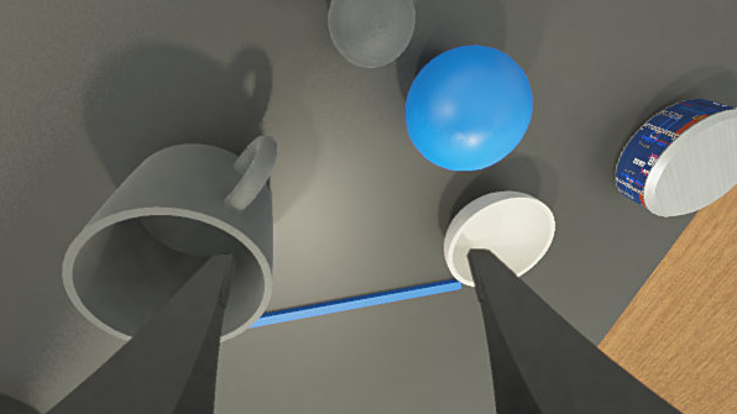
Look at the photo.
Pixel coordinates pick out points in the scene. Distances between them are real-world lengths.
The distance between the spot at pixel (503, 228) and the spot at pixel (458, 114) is 0.156 m.
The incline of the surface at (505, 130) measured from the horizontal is 9 degrees.
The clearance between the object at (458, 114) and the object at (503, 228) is 0.040 m.
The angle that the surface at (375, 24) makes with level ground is 8 degrees.
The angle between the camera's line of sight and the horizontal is 56 degrees.
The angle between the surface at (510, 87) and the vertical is 53 degrees.
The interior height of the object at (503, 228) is 0.030 m.
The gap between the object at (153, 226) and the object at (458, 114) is 0.072 m.
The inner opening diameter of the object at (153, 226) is 0.086 m.
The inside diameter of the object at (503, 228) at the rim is 0.076 m.
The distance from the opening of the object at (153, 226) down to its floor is 0.074 m.
